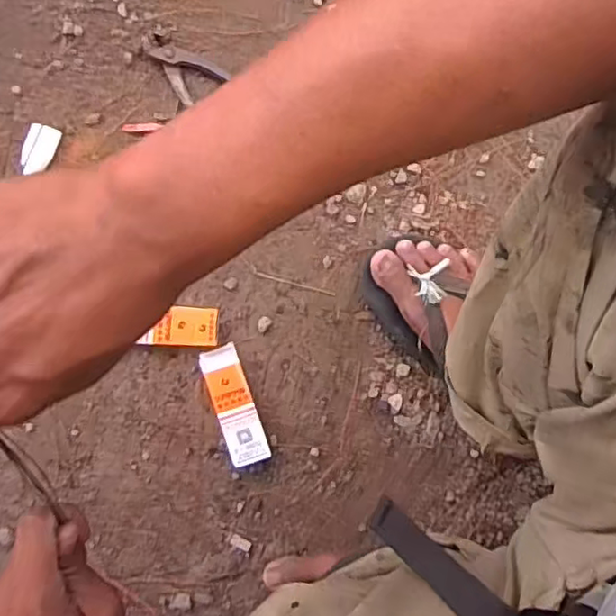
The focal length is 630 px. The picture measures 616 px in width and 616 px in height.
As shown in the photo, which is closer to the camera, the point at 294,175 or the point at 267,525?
the point at 294,175

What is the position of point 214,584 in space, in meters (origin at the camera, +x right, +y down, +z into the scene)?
(-0.097, 0.287, 0.654)

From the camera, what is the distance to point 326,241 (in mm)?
674

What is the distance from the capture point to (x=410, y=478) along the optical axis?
674 millimetres

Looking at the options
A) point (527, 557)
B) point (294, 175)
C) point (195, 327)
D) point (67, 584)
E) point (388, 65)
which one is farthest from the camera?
point (195, 327)

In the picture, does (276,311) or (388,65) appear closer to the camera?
(388,65)

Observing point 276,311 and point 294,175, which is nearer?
point 294,175

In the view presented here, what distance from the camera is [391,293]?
634 millimetres

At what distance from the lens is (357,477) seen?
2.200ft

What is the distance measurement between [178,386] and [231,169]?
0.47m

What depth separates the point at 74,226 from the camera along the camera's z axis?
9.41 inches

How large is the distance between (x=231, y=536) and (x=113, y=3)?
1.914ft

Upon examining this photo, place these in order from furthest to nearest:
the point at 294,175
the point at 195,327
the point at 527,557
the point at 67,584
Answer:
the point at 195,327
the point at 527,557
the point at 67,584
the point at 294,175

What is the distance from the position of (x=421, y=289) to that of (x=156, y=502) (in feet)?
1.16

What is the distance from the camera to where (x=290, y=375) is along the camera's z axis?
0.67m

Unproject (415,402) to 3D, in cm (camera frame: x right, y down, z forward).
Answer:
(11.5, 10.1, 67.3)

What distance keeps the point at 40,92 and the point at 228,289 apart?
0.950 feet

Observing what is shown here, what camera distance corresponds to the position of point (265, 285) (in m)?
0.67

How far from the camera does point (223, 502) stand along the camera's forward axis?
0.66 meters

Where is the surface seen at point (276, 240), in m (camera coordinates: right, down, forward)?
(-0.035, -0.074, 0.681)

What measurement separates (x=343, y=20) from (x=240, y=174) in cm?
6.2

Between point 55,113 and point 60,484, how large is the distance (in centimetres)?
39.0

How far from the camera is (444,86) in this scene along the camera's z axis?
202 mm
